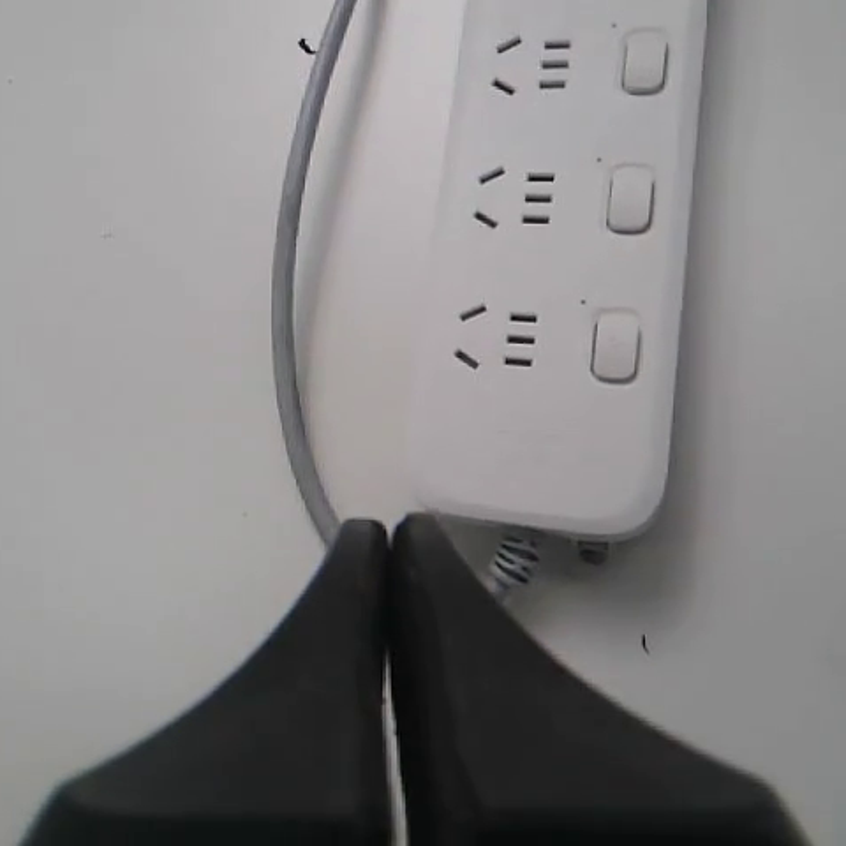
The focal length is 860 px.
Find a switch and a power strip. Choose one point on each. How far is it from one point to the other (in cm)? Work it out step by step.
Switch: pixel (615, 362), depth ≈ 22.7 cm
Power strip: pixel (541, 427), depth ≈ 22.8 cm
Offset across the image ≈ 2.6 cm
Depth offset = 22.8 - 22.7 = 0.1 cm
Distance = √(offset across the image² + depth offset²) = √(2.6² + 0.1²) = 2.6 cm
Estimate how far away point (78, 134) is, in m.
0.333
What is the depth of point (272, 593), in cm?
26.9
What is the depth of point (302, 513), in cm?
27.2
